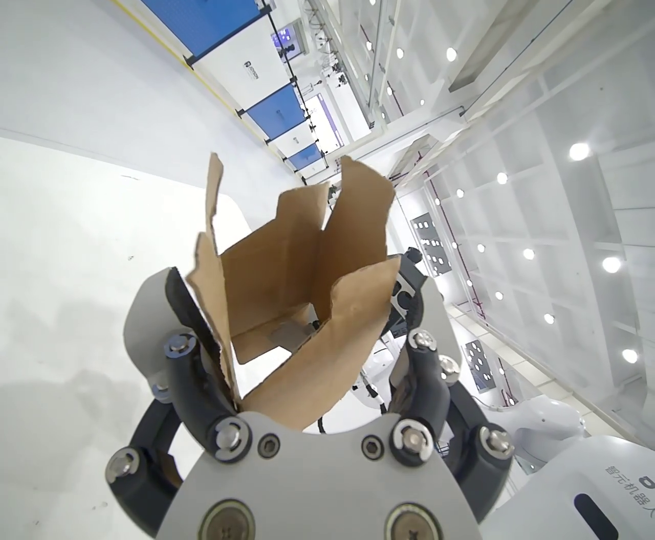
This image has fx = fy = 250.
Of point column 146, row 238 and point column 70, row 73, the one with the larger depth is point column 70, row 73.
The z-distance from the camera to point column 483, row 54 is 3.66 m.
Compared with point column 100, row 495, point column 228, row 115 is farther from the lens by 3.17 m.
